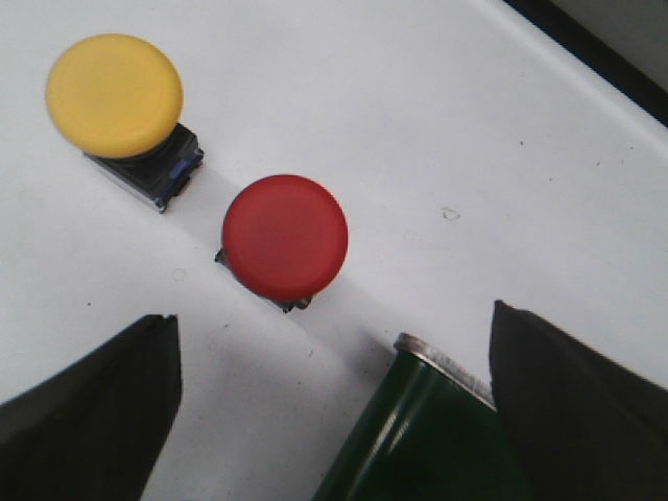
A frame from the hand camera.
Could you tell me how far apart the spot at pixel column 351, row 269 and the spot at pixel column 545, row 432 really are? about 144 millimeters
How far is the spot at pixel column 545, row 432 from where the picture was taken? about 93 millimeters
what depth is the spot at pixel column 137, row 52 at about 155 millimeters
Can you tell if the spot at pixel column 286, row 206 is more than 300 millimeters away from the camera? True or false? false
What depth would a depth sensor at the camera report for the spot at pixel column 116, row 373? about 84 millimeters
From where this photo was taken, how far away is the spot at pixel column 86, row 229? about 214 millimeters
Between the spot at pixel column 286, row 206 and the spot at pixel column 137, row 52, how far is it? about 64 millimeters
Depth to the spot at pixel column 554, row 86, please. about 275 millimeters
